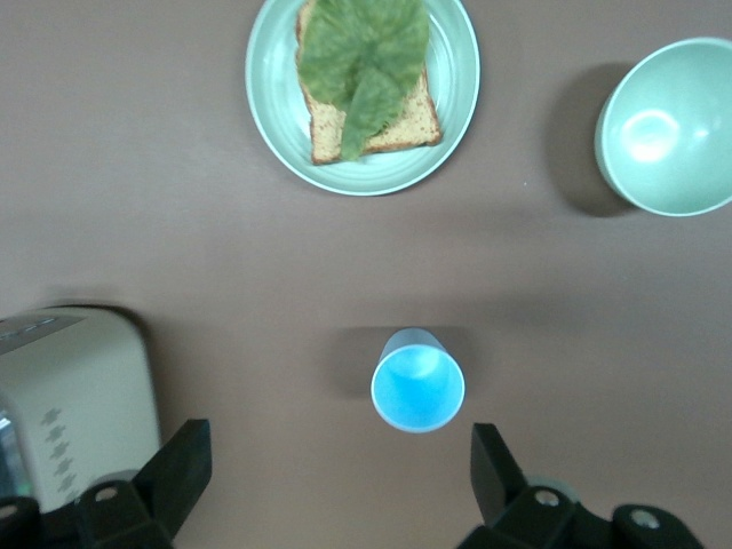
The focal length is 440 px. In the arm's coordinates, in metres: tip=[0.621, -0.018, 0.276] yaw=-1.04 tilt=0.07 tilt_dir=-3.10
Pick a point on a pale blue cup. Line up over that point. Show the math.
Pale blue cup: pixel (418, 383)
Spot straight below the gripper: (368, 300)
Gap right in the picture ≈ 0.047 m
Gap up in the picture ≈ -0.083 m
Picture right, in the arm's axes = (cos(yaw), sin(yaw)) = (cos(-1.04), sin(-1.04)) = (0.506, -0.862)
Picture up, in the arm's axes = (-sin(yaw), cos(yaw)) = (0.862, 0.506)
Move = gap right * picture right + gap up * picture up = 0.047 * (0.506, -0.862) + (-0.083) * (0.862, 0.506) = (-0.048, -0.083) m
Target = tip + move = (0.621, -0.018) + (-0.048, -0.083) = (0.573, -0.101) m
Distance to move = sqrt((-0.048)^2 + (-0.083)^2) = 0.096 m
Lined up to begin with (within 0.02 m)? 0.096 >= 0.02, so no
